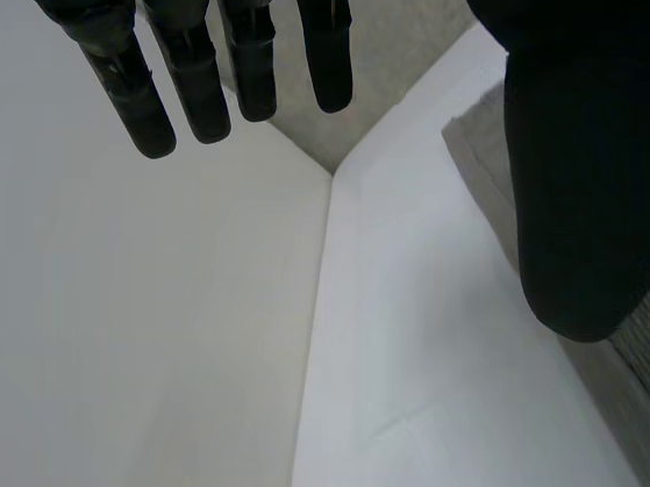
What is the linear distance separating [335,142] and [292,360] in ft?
1.43

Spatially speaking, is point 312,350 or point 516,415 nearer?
point 516,415

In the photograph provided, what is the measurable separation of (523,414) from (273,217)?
14.89 inches

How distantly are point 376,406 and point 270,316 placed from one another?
0.16 metres

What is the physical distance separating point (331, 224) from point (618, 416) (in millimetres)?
439

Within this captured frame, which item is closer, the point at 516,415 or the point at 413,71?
the point at 516,415

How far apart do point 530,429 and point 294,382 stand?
0.22 metres

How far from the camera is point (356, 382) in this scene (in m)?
0.29

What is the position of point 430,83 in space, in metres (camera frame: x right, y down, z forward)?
(0.141, -0.214, 0.602)

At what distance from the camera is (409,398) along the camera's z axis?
0.775 feet

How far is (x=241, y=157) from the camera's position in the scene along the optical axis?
0.56 m

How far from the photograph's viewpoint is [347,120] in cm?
70.7

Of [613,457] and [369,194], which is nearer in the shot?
[613,457]

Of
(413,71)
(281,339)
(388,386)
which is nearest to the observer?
(388,386)

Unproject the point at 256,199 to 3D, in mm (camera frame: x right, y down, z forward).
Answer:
(-77, -50, 516)

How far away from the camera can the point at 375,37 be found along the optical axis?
2.106 feet

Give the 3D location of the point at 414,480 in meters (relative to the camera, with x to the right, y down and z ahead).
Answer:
(0.039, 0.104, 0.200)

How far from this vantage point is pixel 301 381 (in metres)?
0.37

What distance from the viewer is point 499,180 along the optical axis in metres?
0.29

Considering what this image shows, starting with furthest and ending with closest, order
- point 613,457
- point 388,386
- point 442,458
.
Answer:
point 388,386 → point 442,458 → point 613,457

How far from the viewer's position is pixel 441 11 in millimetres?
617

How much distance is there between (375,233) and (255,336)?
0.14 metres

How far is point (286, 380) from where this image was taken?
36.0 centimetres
